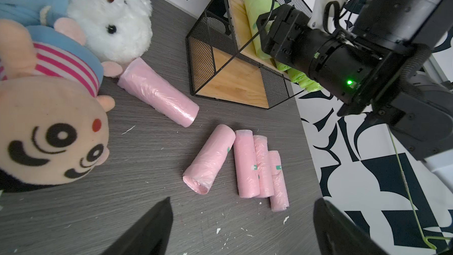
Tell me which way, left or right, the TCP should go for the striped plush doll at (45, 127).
left

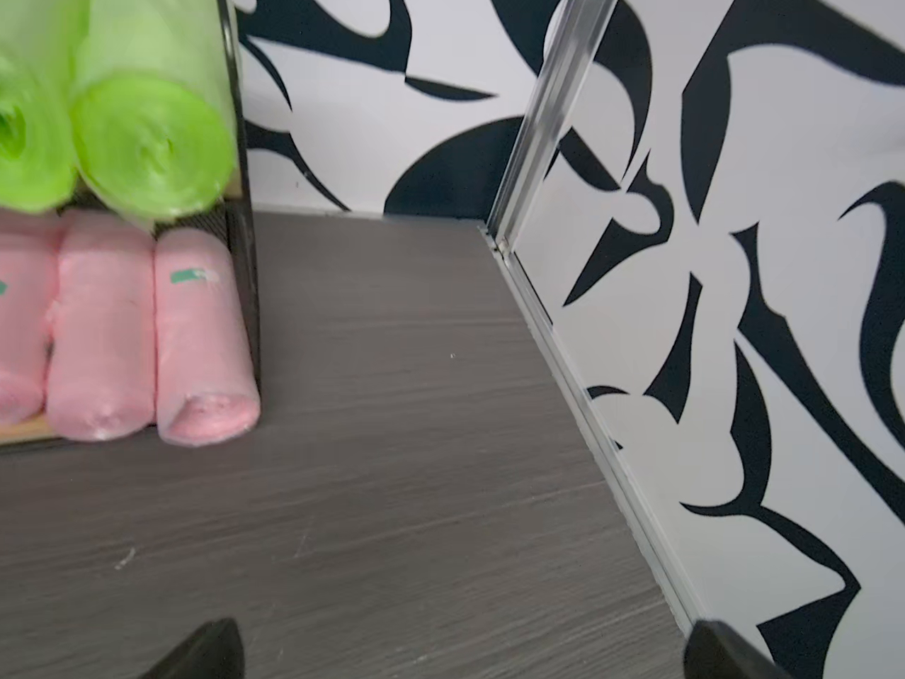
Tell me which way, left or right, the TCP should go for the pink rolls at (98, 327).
left

